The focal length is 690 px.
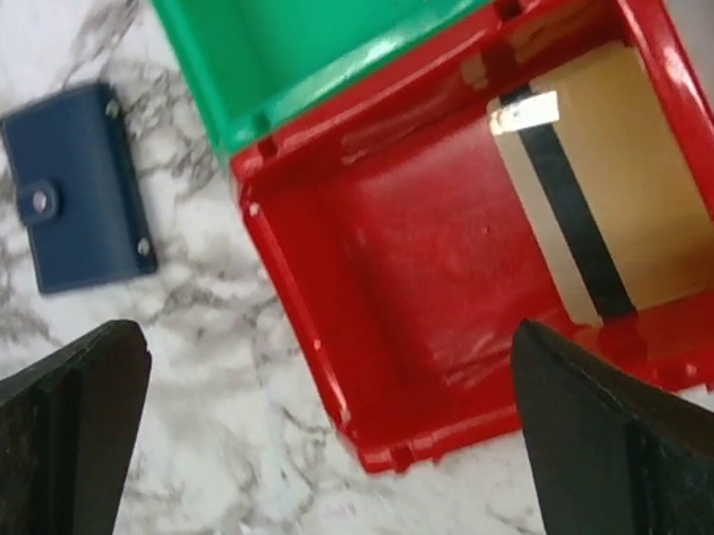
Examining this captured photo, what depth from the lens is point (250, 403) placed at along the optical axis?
355mm

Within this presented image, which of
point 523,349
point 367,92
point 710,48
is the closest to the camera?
point 523,349

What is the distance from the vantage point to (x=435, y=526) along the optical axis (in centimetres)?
32.0

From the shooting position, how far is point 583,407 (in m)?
0.103

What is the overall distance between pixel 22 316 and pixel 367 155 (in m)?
0.266

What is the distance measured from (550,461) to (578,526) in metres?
0.016

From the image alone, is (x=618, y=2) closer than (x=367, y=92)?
Yes

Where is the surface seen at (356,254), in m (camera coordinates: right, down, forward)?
(-0.001, -0.006, 0.305)

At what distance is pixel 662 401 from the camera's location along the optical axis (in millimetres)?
96

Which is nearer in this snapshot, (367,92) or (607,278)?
(367,92)

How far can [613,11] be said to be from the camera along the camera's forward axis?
0.678ft

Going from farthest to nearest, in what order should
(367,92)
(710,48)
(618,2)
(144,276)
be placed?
(144,276)
(710,48)
(367,92)
(618,2)

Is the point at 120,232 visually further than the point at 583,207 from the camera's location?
Yes

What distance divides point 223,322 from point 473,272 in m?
0.138

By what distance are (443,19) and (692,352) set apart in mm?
116

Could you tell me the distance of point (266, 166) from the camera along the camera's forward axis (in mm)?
232

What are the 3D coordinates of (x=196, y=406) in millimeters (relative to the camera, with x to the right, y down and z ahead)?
(-87, 75, 372)

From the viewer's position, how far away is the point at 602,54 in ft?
0.785

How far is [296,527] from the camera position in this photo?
35.7cm

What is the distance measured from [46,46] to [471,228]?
26.1 cm

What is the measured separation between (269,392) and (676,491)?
28.8 centimetres

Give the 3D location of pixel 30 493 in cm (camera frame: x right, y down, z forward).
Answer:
(-4.6, 3.2, 9.6)

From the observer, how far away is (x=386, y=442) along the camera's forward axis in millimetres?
233
